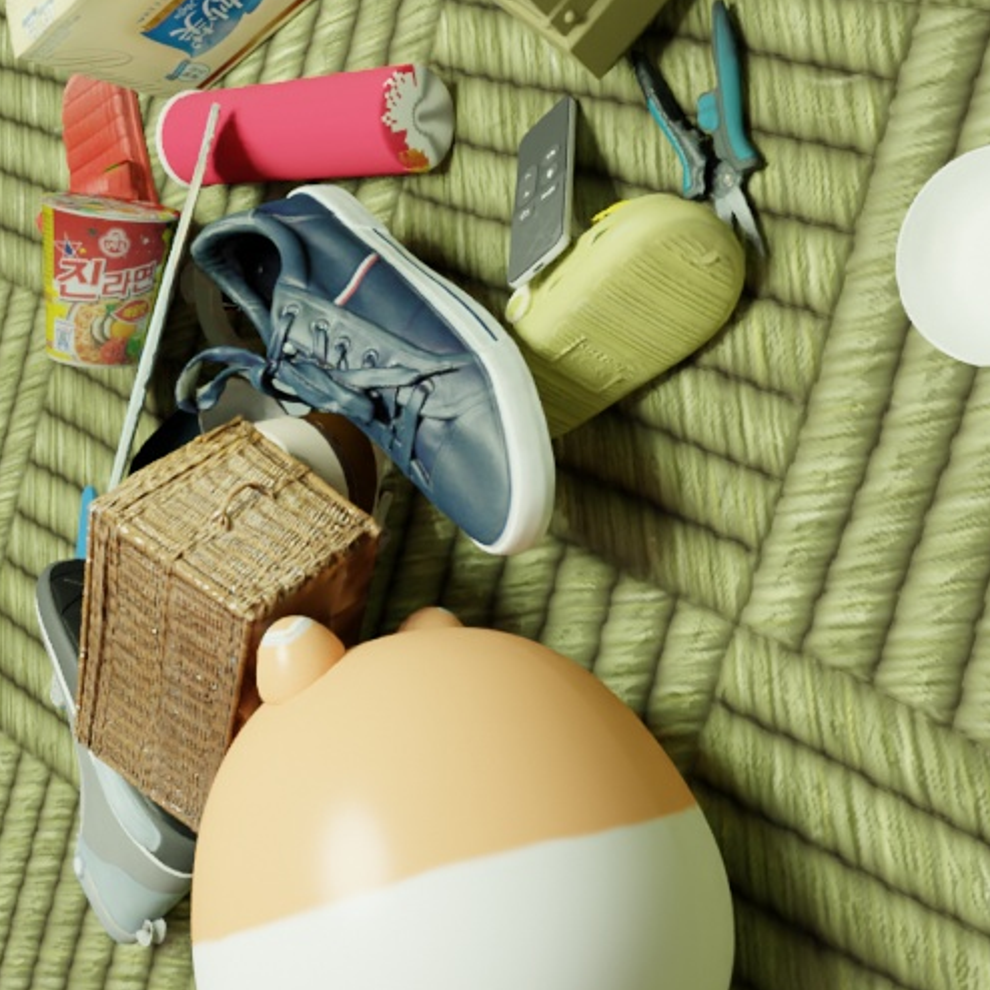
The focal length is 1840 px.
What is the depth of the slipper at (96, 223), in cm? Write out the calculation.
Edge pixels: (131, 90), (75, 365)
Physical size across the line of sight: about 21.1 cm
Apparent size = sqrt((131 - 75)^2 + (365 - 90)^2) = 281 px
Distance = focal length * physical size / apparent size = 1840 * 21.1 / 281 = 138.2 cm
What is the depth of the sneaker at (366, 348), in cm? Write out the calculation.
Edge pixels: (192, 257), (550, 438)
Physical size across the line of sight: about 22.0 cm
Apparent size = sqrt((550 - 192)^2 + (438 - 257)^2) = 401 px
Distance = focal length * physical size / apparent size = 1840 * 22.0 / 401 = 100.9 cm
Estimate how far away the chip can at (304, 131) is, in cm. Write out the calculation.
Edge pixels: (153, 143), (454, 114)
Physical size across the line of sight: about 19.8 cm
Apparent size = sqrt((454 - 153)^2 + (143 - 114)^2) = 302 px
Distance = focal length * physical size / apparent size = 1840 * 19.8 / 302 = 120.6 cm
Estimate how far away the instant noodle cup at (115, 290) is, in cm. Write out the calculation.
Edge pixels: (104, 196), (104, 367)
Physical size across the line of sight: about 11.9 cm
Apparent size = 367 - 196 = 171 px
Distance = focal length * physical size / apparent size = 1840 * 11.9 / 171 = 128.0 cm
